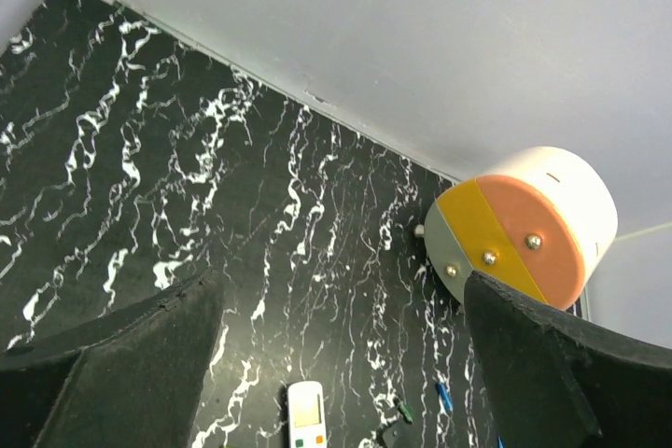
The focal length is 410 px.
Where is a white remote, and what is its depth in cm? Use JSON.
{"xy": [305, 392], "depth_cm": 50.6}
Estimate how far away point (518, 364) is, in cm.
10.3
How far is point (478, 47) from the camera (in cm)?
58.8
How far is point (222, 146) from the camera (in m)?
0.58
